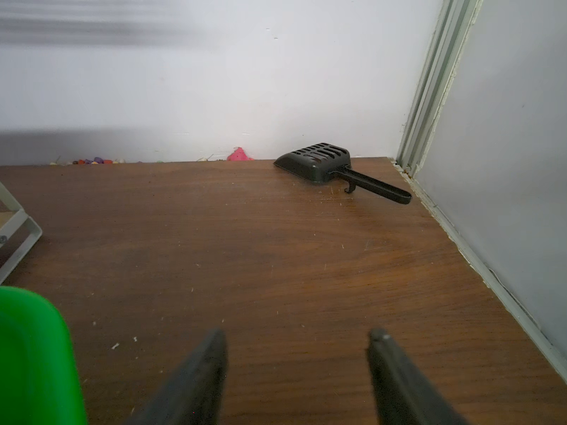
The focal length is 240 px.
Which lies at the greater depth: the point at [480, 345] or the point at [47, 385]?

The point at [480, 345]

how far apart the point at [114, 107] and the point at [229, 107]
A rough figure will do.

About 19 cm

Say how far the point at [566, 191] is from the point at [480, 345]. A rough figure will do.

About 18 cm

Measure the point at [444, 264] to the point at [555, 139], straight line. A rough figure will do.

About 17 cm

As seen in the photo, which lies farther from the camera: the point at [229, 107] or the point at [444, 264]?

The point at [229, 107]

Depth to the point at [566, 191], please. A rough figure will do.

About 23 cm

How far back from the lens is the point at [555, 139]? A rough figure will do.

About 24 cm

